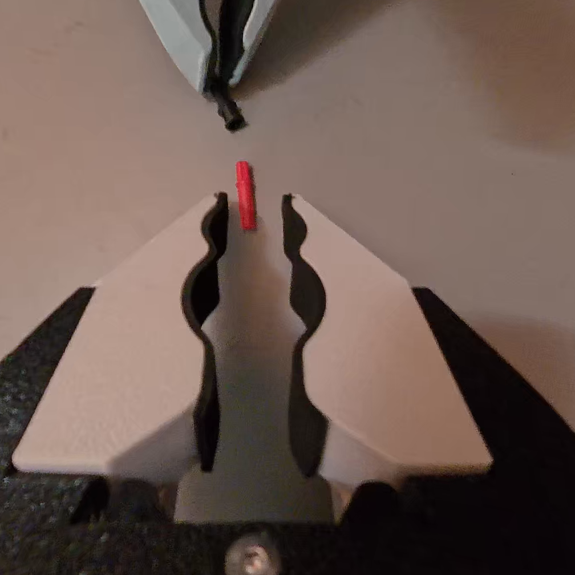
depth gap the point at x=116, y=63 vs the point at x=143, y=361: 3 inches.
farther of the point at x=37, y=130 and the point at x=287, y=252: The point at x=37, y=130.
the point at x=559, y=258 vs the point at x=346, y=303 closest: The point at x=346, y=303.
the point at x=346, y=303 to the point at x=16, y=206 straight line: 5 inches.
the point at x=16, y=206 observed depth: 6 inches.
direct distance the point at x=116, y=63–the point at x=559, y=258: 7 inches.
